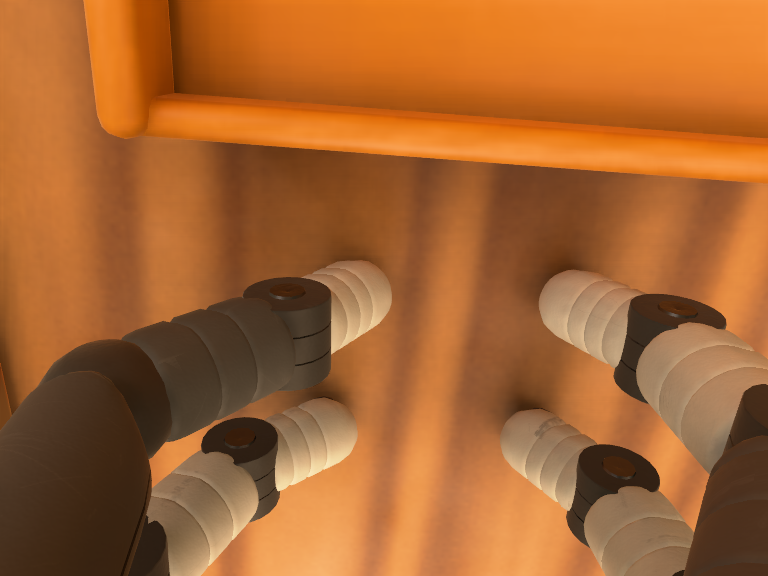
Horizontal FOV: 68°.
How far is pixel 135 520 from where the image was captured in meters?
0.063

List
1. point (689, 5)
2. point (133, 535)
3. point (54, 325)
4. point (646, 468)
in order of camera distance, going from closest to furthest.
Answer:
1. point (133, 535)
2. point (689, 5)
3. point (646, 468)
4. point (54, 325)

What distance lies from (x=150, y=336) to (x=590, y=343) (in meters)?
0.081

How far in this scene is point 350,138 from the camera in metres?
0.086

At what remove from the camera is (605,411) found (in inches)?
5.74

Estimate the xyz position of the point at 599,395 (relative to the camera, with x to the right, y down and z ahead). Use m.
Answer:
(0.054, 0.027, 0.144)

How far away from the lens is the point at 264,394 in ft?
0.318

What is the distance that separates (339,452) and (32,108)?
0.100 meters

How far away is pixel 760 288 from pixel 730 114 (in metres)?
0.054

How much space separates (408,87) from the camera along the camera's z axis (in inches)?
3.77

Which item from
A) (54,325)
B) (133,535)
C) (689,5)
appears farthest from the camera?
(54,325)

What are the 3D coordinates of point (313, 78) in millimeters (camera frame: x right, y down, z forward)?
(-12, -35, 96)

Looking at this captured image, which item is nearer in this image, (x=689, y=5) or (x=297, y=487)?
(x=689, y=5)

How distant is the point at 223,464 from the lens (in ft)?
0.375

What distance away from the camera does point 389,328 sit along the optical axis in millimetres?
138

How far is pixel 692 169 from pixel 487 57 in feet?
0.120

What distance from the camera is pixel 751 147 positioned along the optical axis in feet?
0.282

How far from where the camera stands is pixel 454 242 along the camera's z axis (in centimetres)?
12.9

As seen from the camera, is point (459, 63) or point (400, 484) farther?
point (400, 484)

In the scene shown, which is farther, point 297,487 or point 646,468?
point 297,487

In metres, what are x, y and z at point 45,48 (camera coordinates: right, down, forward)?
(-0.068, -0.048, 0.115)

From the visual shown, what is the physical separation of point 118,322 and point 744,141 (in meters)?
0.134

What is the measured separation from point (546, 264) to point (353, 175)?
4.8cm
